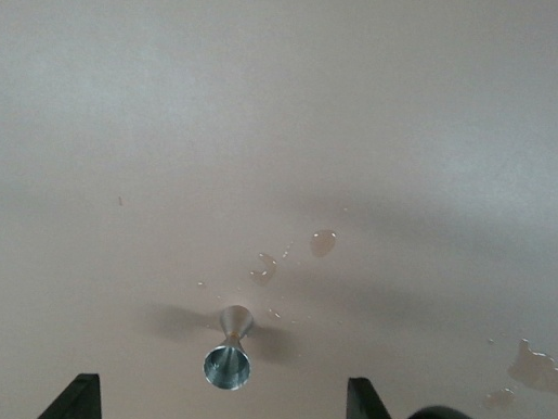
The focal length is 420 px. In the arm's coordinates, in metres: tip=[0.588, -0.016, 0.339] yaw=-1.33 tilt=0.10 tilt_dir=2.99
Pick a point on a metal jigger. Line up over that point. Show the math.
Metal jigger: at (226, 364)
Going straight down, the gripper lands at: (252, 240)
Offset right in the picture ≈ -0.025 m
Offset up in the picture ≈ -0.112 m
Picture right, in the arm's axes = (cos(yaw), sin(yaw)) = (cos(-1.33), sin(-1.33)) = (0.238, -0.971)
Picture up, in the arm's axes = (-sin(yaw), cos(yaw)) = (0.971, 0.238)
Move = offset right × picture right + offset up × picture up = -0.025 × (0.238, -0.971) + (-0.112) × (0.971, 0.238) = (-0.115, -0.002) m
Target = tip + move = (0.588, -0.016) + (-0.115, -0.002) = (0.473, -0.018) m
Distance to move = √((-0.115)² + (-0.002)²) = 0.115 m
Already lined up (within 0.02 m)? 0.115 ≥ 0.02, so no
